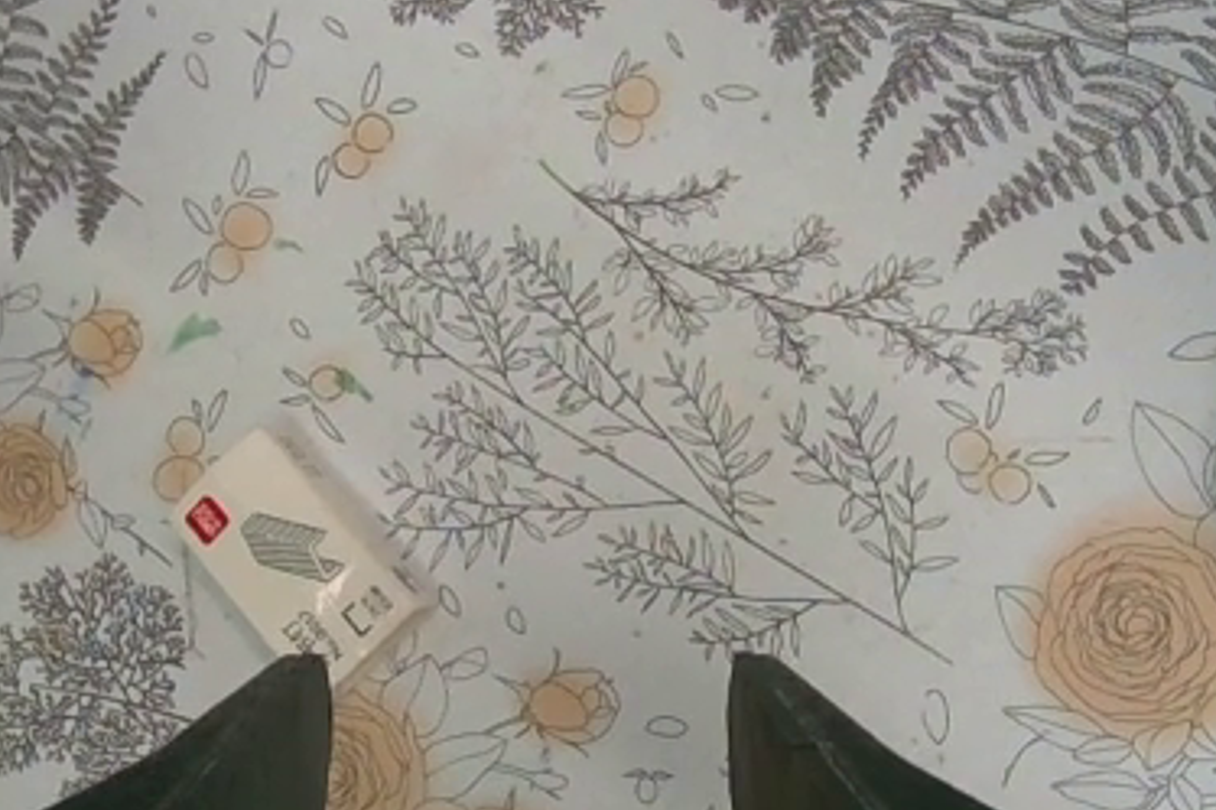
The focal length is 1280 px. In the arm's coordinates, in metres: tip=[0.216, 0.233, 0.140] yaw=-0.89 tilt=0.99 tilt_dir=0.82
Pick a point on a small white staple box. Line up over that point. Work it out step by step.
Small white staple box: at (264, 522)
Where the gripper would land: (661, 672)
Gap right in the picture ≈ -0.083 m
Gap up in the picture ≈ 0.031 m
Picture right, in the arm's axes = (cos(yaw), sin(yaw)) = (cos(-0.89), sin(-0.89)) = (0.629, -0.777)
Picture up, in the arm's axes = (-sin(yaw), cos(yaw)) = (0.777, 0.629)
Move = gap right × picture right + gap up × picture up = -0.083 × (0.629, -0.777) + 0.031 × (0.777, 0.629) = (-0.028, 0.084) m
Target = tip + move = (0.216, 0.233) + (-0.028, 0.084) = (0.188, 0.317) m
Distance to move = √((-0.028)² + 0.084²) = 0.089 m
Lined up to begin with (within 0.02 m)? 0.089 ≥ 0.02, so no
